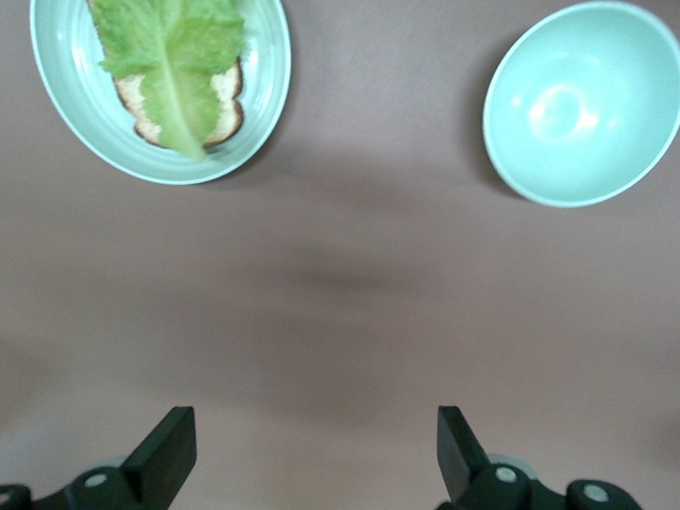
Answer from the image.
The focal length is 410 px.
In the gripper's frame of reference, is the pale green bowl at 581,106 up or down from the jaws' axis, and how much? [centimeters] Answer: up: 16.8 cm
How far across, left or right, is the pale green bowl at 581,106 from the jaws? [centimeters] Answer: right: 19.8 cm
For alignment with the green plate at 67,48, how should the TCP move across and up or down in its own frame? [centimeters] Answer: left: 20.9 cm; up: 21.6 cm
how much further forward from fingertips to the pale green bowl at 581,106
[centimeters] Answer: approx. 17.3 cm
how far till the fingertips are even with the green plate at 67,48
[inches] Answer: approx. 7.1 in
